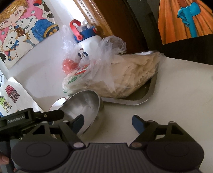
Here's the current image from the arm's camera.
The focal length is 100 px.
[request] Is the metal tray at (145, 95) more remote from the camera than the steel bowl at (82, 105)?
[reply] No.
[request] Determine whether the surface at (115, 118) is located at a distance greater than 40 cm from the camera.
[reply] No.
